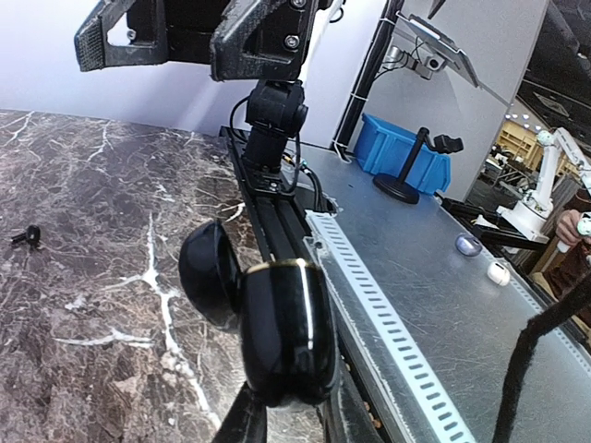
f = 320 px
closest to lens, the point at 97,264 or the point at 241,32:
the point at 241,32
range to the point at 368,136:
71.8 cm
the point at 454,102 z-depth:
102.4 cm
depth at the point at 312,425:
18.2 cm
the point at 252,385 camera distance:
6.2 cm
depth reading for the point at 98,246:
25.4 cm
